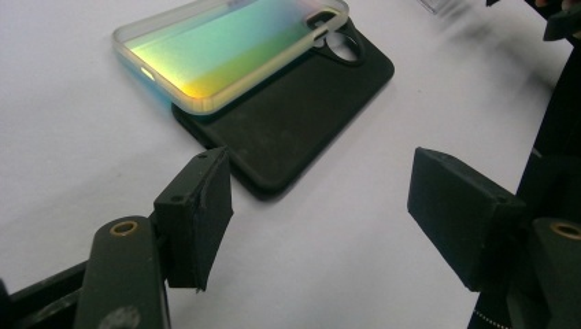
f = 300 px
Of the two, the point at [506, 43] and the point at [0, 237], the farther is the point at [506, 43].
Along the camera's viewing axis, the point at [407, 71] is 0.26 m out.
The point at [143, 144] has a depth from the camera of 0.15 m.
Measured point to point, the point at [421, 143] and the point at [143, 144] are 0.19 m apart.
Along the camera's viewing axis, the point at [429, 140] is 0.23 m out.
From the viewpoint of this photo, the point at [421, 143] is 0.22 m away.
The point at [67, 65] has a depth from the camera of 0.15 m.
